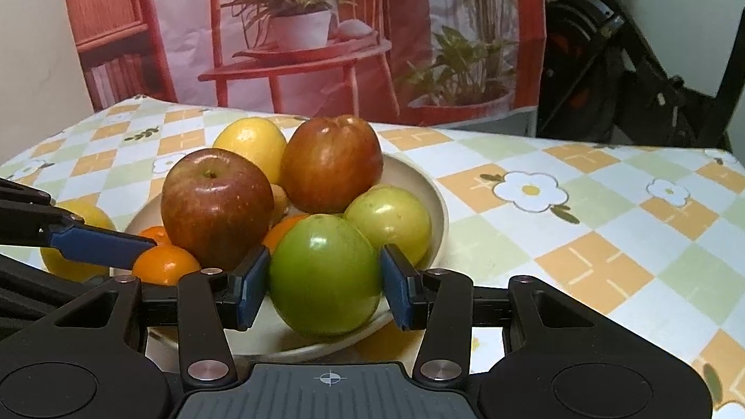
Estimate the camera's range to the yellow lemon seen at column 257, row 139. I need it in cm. Approx. 26.3 cm.
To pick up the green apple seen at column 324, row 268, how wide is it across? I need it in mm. Approx. 40 mm.
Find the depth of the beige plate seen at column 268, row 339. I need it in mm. Approx. 170 mm.
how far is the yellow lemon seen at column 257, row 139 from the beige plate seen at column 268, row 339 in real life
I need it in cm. Approx. 13.7 cm.
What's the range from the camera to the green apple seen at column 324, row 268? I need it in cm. Approx. 12.4 cm.
